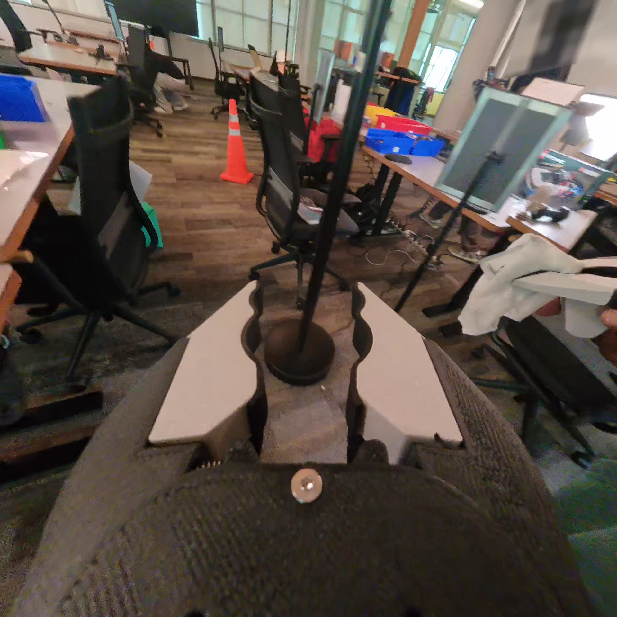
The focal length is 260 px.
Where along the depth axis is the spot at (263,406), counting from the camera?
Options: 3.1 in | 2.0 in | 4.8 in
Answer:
3.1 in
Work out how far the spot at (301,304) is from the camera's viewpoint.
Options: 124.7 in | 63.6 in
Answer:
63.6 in
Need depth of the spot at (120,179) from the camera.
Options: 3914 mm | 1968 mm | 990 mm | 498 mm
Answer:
990 mm
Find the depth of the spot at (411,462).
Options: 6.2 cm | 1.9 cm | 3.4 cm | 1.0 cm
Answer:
6.2 cm
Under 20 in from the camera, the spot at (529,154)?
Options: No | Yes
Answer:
No
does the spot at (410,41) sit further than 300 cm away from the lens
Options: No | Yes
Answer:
Yes
